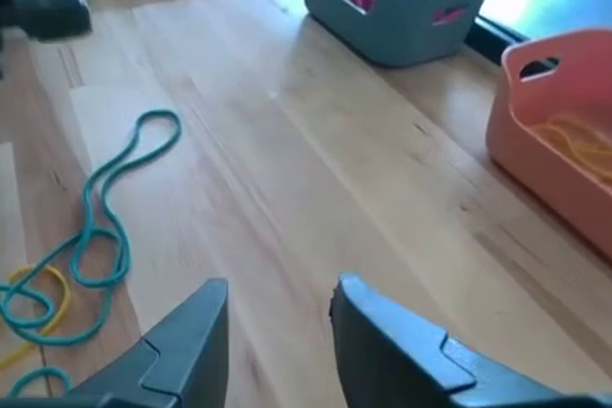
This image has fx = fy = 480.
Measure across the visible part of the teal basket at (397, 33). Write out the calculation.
Real size ≈ 14.1 cm
Opposite edges: (308, 8), (480, 8)
Size in the image = 480 - 308 = 172 px
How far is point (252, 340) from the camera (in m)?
0.21
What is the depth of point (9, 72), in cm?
36.9
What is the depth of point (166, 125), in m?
0.32
